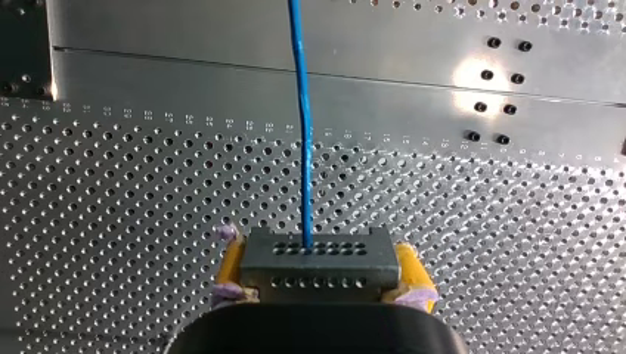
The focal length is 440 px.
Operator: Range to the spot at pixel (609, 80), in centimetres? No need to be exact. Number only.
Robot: 43
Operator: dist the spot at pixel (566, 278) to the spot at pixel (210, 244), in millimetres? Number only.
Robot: 398
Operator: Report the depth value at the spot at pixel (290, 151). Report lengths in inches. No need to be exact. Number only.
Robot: 18
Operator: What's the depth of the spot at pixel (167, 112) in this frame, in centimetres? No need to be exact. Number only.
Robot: 44
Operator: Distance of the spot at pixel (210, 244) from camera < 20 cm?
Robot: no
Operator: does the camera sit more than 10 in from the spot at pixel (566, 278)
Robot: yes
